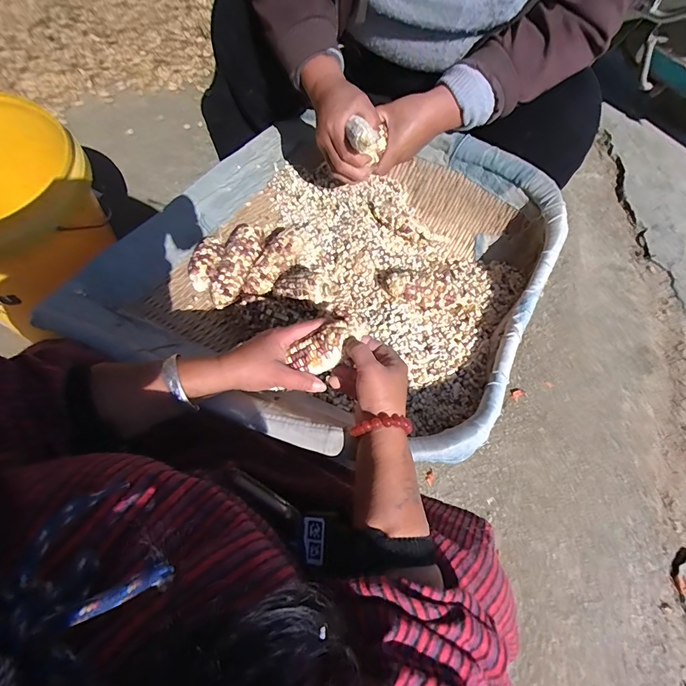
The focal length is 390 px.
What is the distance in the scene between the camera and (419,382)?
541 mm

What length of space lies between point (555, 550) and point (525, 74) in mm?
875

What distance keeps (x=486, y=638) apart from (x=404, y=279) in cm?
43.4

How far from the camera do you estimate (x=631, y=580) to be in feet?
2.62

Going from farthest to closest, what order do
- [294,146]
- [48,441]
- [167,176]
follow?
[167,176]
[294,146]
[48,441]

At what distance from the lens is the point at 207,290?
0.62 metres

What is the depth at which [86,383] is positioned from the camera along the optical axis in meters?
0.36

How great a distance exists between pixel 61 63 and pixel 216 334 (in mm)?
1130

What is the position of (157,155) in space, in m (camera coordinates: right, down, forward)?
(-0.515, -0.521, 1.094)

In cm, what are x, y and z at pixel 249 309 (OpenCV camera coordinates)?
(-13.6, -4.8, 57.6)

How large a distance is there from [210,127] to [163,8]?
569mm

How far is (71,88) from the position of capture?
1190mm

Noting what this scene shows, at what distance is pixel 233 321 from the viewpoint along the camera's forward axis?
0.61m

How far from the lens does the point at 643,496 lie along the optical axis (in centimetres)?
89.5

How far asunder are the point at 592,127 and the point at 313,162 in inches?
19.83

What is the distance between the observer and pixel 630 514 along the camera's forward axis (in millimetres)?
871

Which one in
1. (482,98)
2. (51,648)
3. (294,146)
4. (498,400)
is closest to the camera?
(51,648)

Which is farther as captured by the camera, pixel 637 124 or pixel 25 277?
pixel 637 124

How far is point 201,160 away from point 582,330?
1.18 meters

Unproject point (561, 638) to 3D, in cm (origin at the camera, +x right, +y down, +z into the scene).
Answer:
(41.0, 55.6, 74.0)

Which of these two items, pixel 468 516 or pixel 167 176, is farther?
pixel 167 176

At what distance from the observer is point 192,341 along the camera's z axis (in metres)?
0.57

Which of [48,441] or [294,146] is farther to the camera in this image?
[294,146]
